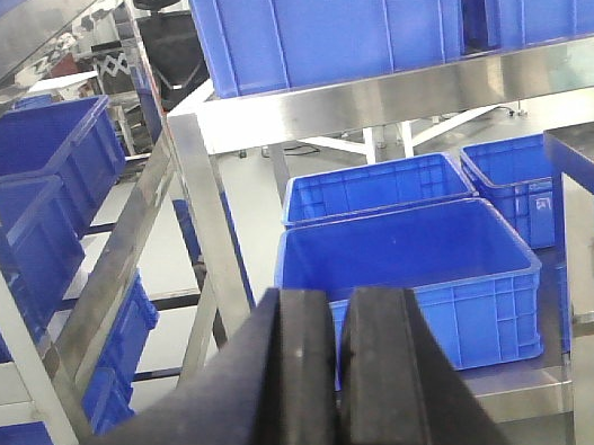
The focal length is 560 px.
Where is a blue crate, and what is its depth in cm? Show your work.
Position in the image: (281, 21)
Endpoints: (196, 27), (461, 27)
Size in the image = 461 - 196 = 265 px
Real size ≈ 32.5 cm
Depth = focal length × real size / size in the image = 560 × 32.5 / 265 = 68.7 cm
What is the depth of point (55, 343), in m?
0.810
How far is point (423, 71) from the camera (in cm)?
65.6
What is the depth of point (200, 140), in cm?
68.3
